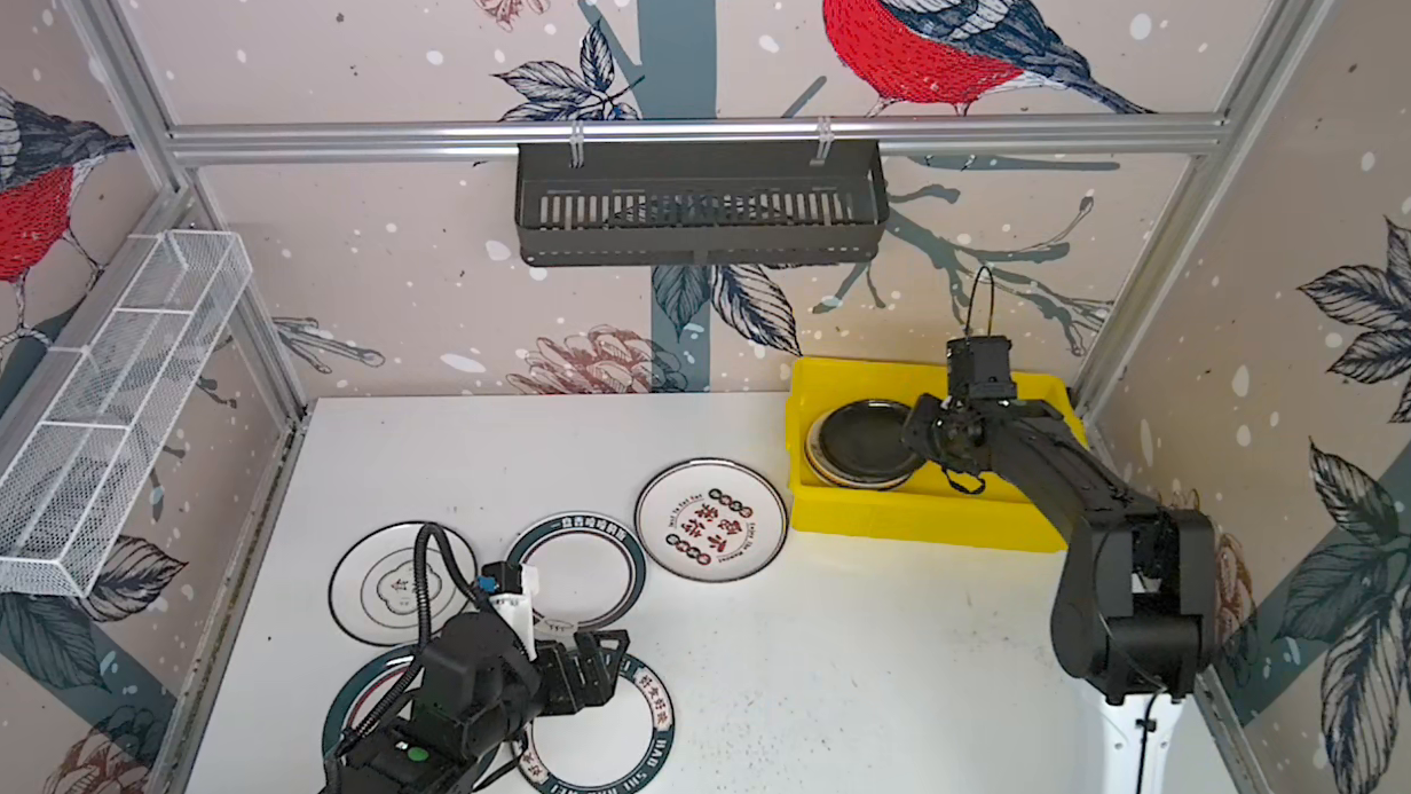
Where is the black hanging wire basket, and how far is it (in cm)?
(707, 202), 109.3 cm
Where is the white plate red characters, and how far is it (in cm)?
(706, 519), 110.4 cm
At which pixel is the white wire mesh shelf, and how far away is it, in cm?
(47, 515), 72.0 cm
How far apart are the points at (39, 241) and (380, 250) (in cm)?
39.4
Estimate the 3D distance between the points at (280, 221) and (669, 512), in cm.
62.8
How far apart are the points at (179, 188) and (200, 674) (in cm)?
58.3
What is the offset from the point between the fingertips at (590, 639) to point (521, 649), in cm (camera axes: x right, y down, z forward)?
-5.9, -0.6, -7.2
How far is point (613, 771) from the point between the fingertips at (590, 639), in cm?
14.9
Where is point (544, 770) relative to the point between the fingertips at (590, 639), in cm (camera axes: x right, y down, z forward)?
-5.0, 14.3, 2.7
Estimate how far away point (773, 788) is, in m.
0.87
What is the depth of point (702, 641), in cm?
98.9
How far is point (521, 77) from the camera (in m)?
0.94
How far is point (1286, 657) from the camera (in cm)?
88.2
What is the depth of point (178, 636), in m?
1.00
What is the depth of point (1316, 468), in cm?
83.2
